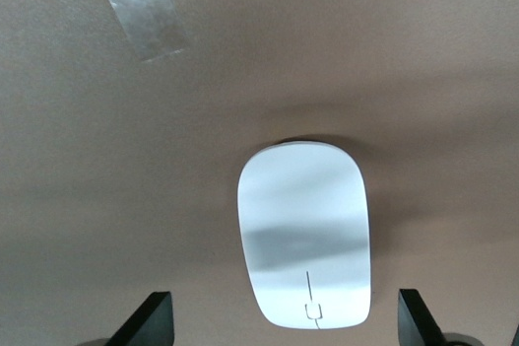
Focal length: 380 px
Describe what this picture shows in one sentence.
A white computer mouse with a small line drawing near one end sits on a plain brownish surface, with dark gripper fingertips at the bottom edge and a piece of clear tape near the top.
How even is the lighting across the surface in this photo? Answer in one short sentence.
The lighting is uneven, with soft shadows and brighter patches across the surface.
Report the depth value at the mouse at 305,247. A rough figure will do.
18 cm.
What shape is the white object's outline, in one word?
Oval
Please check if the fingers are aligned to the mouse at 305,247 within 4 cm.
Yes.
